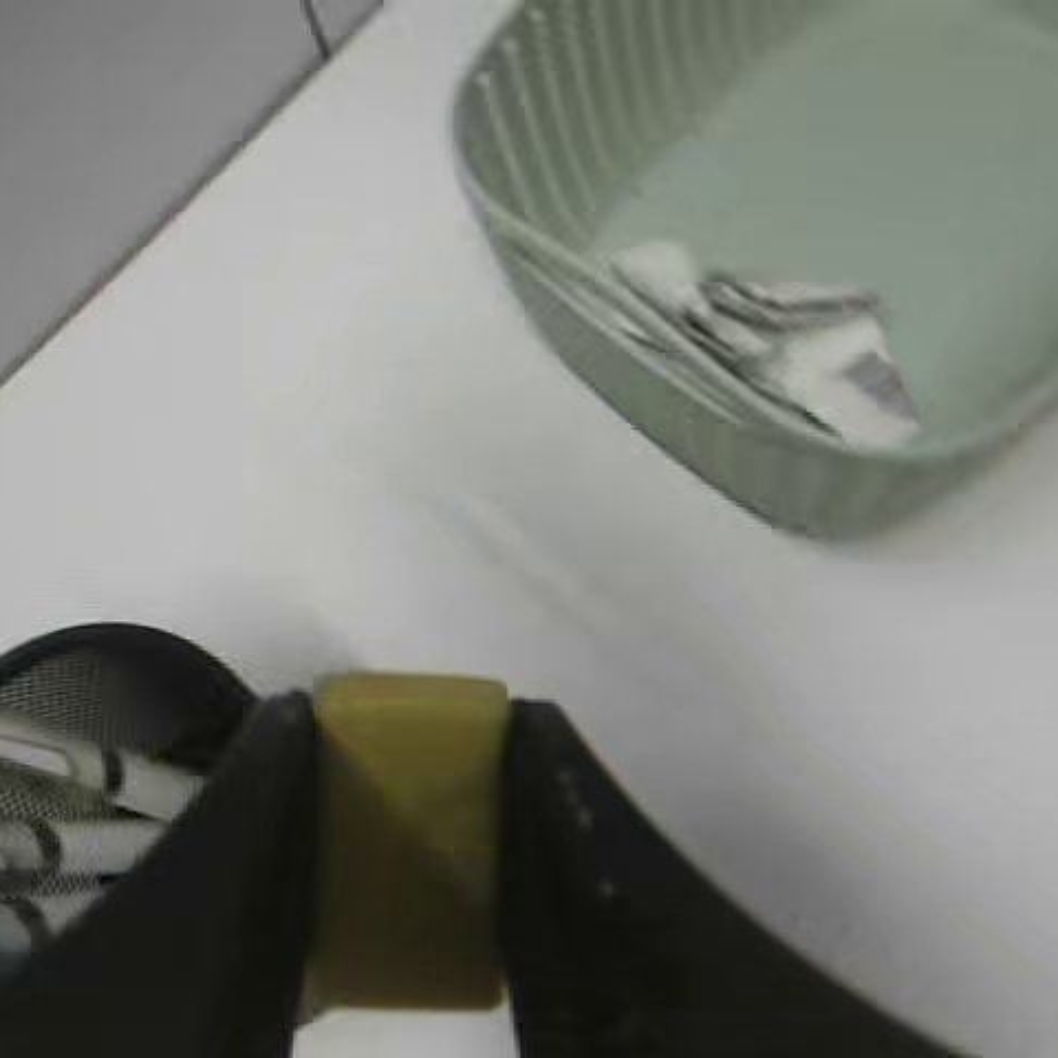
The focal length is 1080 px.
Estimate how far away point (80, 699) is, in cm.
22.8
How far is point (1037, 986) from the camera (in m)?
0.246
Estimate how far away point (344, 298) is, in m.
0.350
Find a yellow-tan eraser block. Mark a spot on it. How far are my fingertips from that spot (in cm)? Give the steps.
Where the fingertips would meet: at (408, 808), depth ≈ 12.0 cm
Yellow-tan eraser block: at (411, 743), depth ≈ 10.7 cm
Ahead = object depth - fingertip depth = 10.7 - 12.0 = -1.3 cm
Right of the fingertips ≈ 0.0 cm
Down from the fingertips ≈ -1.0 cm
Distance = √(ahead² + right² + down²) = √((-1.3)² + 0.0² + (-1.0)²) = 1.6 cm
